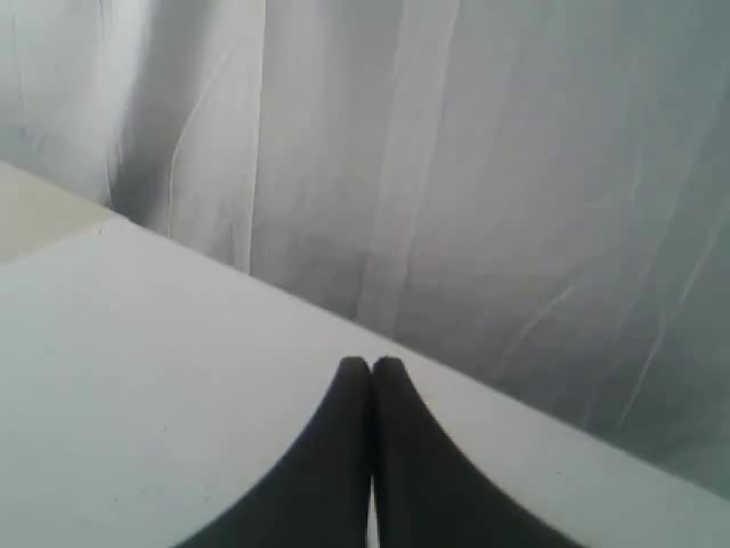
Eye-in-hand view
Can you tell how far the surface at (402, 492) is from the camera in centimeters? Tell me briefly. Answer: Roughly 7.0 centimetres.
I'd like to know how much farther the surface at (415, 164) is than the surface at (639, 48) from where the camera is. Measure in centimeters. Tell me briefly. Answer: Just about 15.0 centimetres.
Would the surface at (714, 57) be farther from the viewpoint than the surface at (196, 81)? Write 1 for yes and 0 for no. Answer: 0
For this image, is the surface at (29, 297) less than 100 centimetres away from the camera? Write 1 for yes and 0 for no. Answer: 1
